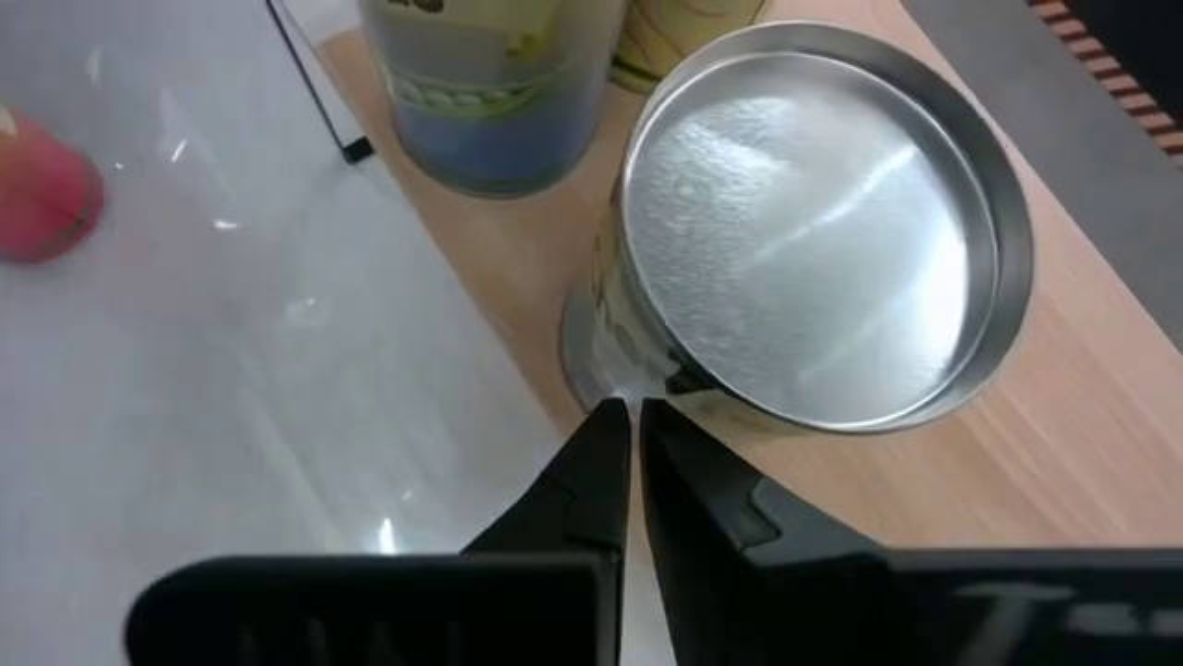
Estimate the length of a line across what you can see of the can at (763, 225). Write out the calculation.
Actual span ≈ 8.9 cm
Edge pixels: (612, 198), (1033, 273)
Span in the image = √((1033 − 612)² + (273 − 198)²) = 428 px
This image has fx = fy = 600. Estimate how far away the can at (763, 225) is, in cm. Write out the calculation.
Depth = focal length × actual span ÷ span in the image = 600 × 8.9 ÷ 428 = 12.5 cm
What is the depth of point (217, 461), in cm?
29.9
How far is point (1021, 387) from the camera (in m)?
0.202
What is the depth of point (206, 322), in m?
0.312
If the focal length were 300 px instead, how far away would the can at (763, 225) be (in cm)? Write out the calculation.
Depth = focal length × actual span ÷ span in the image = 300 × 8.9 ÷ 428 = 6.2 cm
